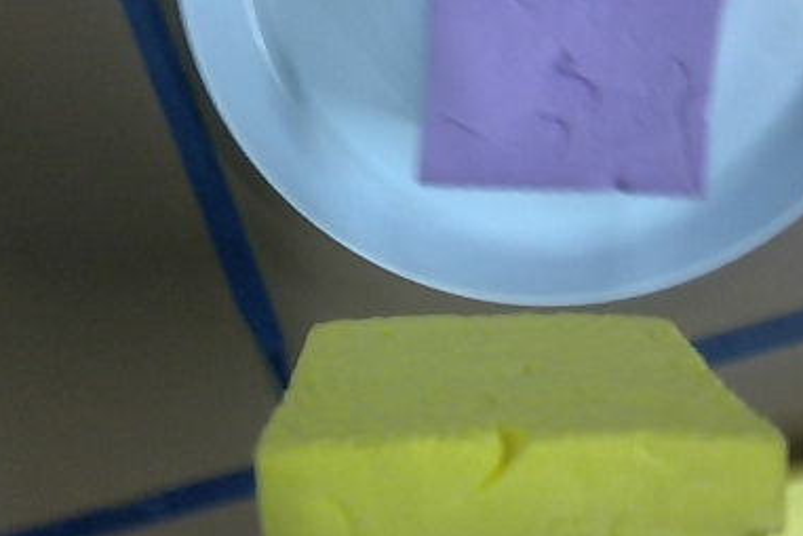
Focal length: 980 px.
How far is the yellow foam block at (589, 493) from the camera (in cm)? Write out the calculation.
Real size ≈ 6.2 cm
Edges: (260, 493), (782, 493)
Apparent size = 782 − 260 = 522 px
Depth = focal length × real size ÷ apparent size = 980 × 6.2 ÷ 522 = 11.6 cm
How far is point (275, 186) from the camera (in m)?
0.259
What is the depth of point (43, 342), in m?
0.284
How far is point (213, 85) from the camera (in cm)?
25.5
